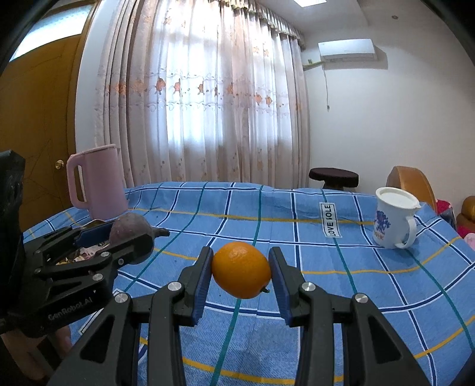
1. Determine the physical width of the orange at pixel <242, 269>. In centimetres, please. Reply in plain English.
The breadth of the orange at pixel <242, 269> is about 3.5 centimetres.
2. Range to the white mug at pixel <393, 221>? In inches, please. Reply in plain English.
Relative to the camera, the white mug at pixel <393, 221> sits at a depth of 9.3 inches.
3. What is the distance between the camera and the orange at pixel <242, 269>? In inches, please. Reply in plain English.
The camera is separated from the orange at pixel <242, 269> by 4.0 inches.
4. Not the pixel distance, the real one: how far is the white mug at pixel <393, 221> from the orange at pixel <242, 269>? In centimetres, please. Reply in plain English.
The orange at pixel <242, 269> lies at a distance from the white mug at pixel <393, 221> of about 30.3 centimetres.
